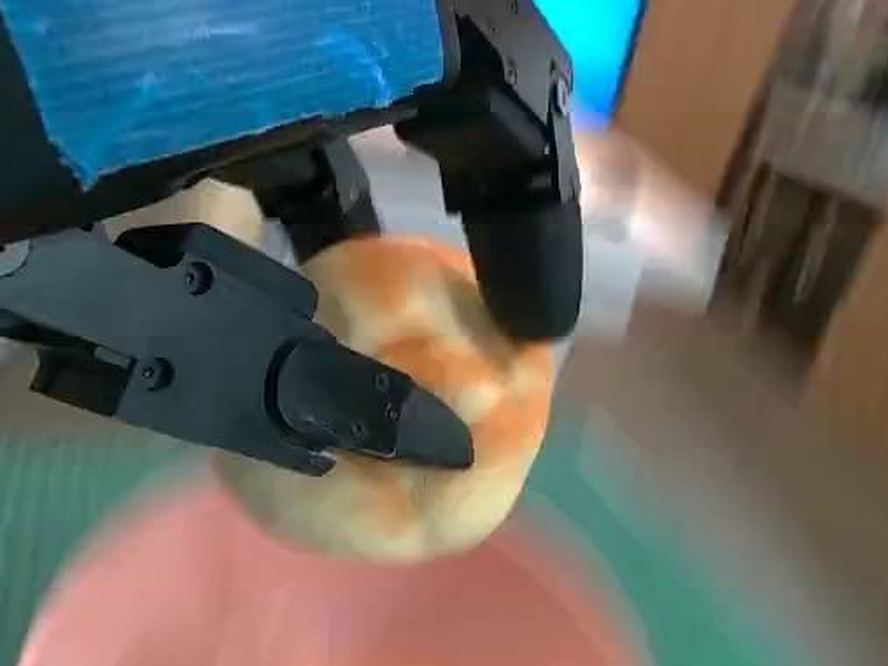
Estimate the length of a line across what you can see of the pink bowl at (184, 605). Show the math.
Real span ≈ 17.6 cm
Edge pixels: (55, 590), (587, 590)
Apparent span = 587 − 55 = 532 px
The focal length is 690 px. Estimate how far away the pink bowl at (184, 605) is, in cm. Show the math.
Distance = focal length × real span / apparent span = 690 × 17.6 / 532 = 22.8 cm
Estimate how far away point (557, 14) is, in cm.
100.8
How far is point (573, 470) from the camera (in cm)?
48.9
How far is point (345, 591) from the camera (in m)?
0.29
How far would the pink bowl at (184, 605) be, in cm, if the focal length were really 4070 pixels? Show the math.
Distance = focal length × real span / apparent span = 4070 × 17.6 / 532 = 134.6 cm
